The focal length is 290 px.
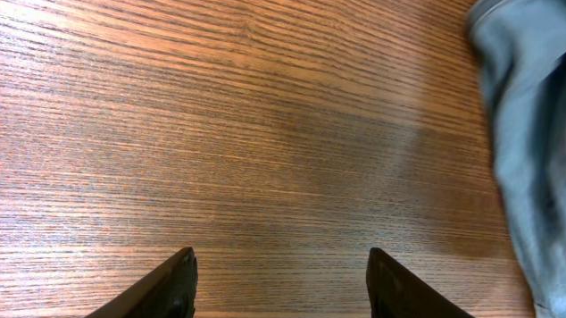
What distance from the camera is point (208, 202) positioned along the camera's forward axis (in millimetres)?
139

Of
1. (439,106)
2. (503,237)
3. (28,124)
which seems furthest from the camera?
(503,237)

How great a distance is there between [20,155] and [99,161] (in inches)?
1.07

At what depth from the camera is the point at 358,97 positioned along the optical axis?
14.5 cm

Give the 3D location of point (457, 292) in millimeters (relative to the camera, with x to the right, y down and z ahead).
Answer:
(128, 98, 209)

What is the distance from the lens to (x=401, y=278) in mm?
71

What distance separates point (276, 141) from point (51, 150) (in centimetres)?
9.3

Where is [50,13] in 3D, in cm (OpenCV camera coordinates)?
(-8.4, -5.2, 10.4)

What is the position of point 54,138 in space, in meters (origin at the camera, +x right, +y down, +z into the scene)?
(-0.091, -0.008, 0.114)

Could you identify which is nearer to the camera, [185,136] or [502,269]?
[185,136]

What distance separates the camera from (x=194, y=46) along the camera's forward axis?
119 millimetres

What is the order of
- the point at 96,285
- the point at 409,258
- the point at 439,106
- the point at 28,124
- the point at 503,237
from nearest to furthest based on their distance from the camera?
1. the point at 28,124
2. the point at 96,285
3. the point at 439,106
4. the point at 409,258
5. the point at 503,237

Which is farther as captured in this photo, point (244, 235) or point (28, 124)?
point (244, 235)

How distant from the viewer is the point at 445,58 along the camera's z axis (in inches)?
6.03

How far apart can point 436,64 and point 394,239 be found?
0.341 feet

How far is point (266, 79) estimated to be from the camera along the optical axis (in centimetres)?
13.1

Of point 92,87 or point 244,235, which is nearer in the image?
point 92,87

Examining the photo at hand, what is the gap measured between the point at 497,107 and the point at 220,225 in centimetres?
17.4

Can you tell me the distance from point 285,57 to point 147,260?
11.5 cm

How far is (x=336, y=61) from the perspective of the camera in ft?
0.450

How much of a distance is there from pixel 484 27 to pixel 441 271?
6.09 inches

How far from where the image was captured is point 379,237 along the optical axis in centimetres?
17.4

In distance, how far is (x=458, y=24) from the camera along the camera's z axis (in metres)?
0.150
